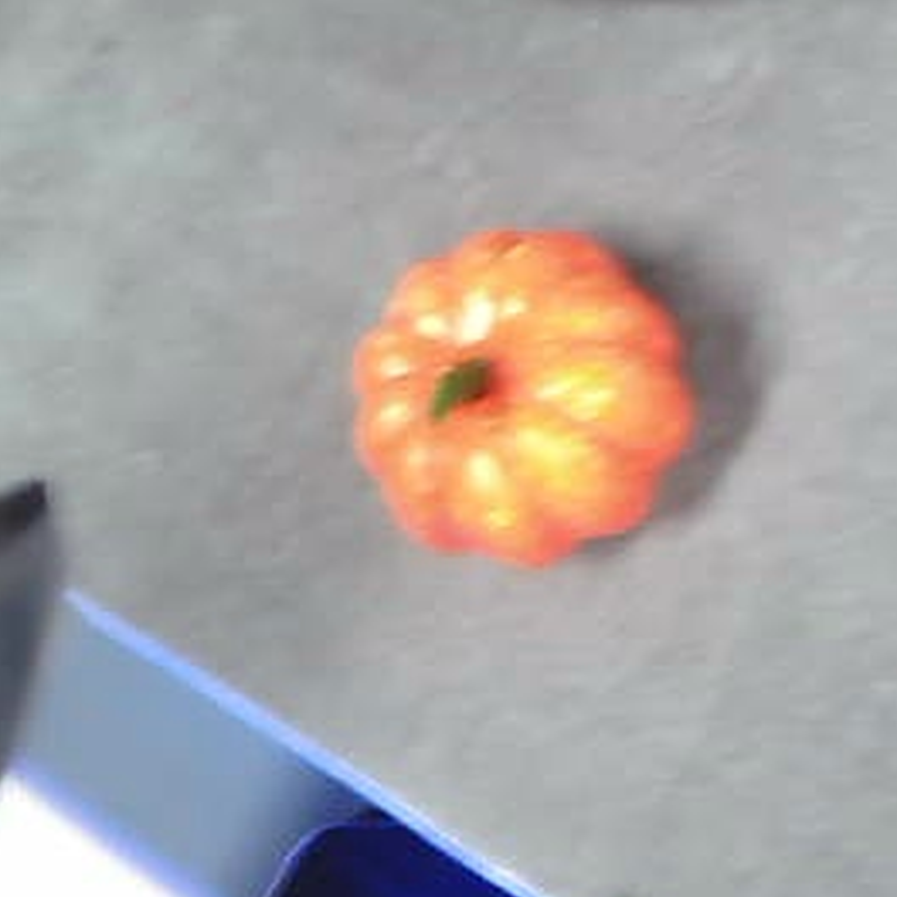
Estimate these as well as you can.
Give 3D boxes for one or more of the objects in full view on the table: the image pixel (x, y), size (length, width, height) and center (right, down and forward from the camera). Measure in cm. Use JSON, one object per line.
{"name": "orange pumpkin", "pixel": [524, 399], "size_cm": [7.7, 7.4, 5.5], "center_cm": [2.3, -1.0, 38.0]}

